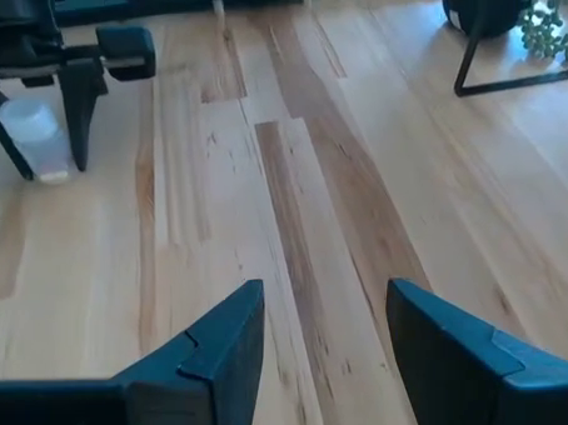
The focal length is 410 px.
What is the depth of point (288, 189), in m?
0.312
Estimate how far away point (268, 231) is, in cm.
28.9
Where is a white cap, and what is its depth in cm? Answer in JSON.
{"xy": [28, 119], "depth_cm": 27.5}
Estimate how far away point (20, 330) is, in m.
0.249
